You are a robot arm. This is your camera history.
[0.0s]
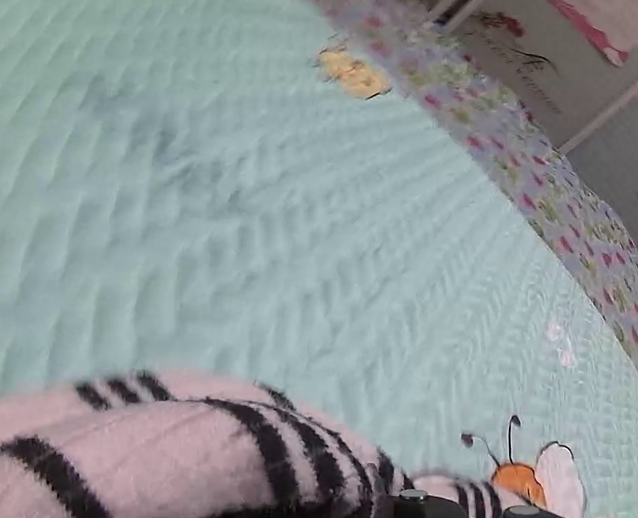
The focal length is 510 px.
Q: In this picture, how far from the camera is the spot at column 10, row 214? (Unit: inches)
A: 6.6 inches
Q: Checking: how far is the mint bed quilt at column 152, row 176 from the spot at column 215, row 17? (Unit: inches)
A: 9.3 inches
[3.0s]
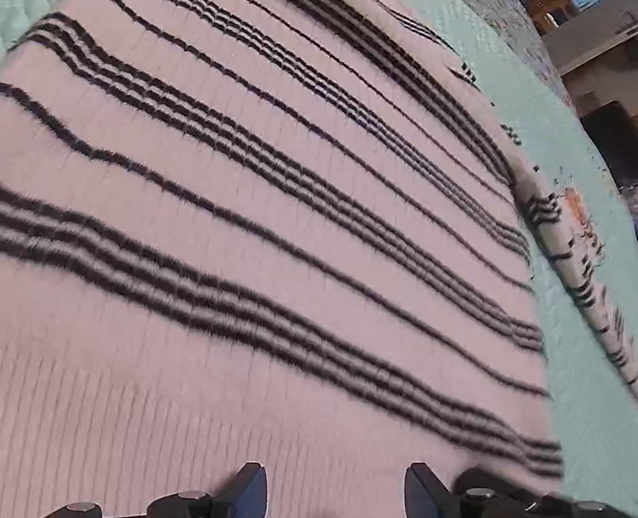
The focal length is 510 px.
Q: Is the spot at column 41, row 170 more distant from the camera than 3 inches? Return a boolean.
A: true
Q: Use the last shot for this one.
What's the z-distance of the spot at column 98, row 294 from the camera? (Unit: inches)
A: 5.8 inches
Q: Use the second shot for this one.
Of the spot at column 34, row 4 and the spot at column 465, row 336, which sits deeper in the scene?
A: the spot at column 465, row 336
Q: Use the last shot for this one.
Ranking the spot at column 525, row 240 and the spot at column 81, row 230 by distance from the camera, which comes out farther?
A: the spot at column 525, row 240
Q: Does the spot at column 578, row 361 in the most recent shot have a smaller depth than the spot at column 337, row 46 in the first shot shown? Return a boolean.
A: true
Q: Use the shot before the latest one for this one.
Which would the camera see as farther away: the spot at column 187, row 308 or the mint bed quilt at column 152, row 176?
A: the mint bed quilt at column 152, row 176
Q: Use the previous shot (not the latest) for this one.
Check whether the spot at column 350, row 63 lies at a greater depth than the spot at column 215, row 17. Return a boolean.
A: true
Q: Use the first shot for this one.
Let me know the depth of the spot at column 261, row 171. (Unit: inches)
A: 11.0 inches
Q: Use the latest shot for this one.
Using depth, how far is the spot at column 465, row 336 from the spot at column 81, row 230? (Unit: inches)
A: 8.1 inches
